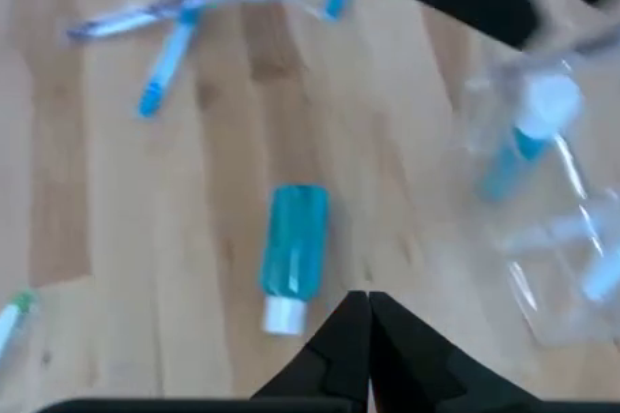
Measure the width of the small teal tube @ (x=290, y=274) from the image.
Answer:
3.6 cm
What is the length of the small teal tube @ (x=290, y=274) at its widest or tallest, whichever is longer?
Answer:
9.1 cm
What's the distance to the small teal tube @ (x=290, y=274) from the camera position?
Answer:
26.0 cm
